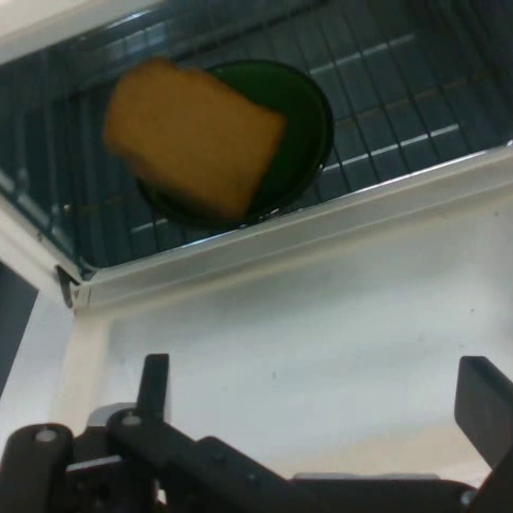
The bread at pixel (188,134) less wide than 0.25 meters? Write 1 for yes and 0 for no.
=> 1
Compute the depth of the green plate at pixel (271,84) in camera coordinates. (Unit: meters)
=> Looks like 0.519 meters.
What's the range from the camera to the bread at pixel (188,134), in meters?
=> About 0.505 meters from the camera.
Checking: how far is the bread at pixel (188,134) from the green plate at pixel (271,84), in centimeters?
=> I'd say 8.0 centimeters.
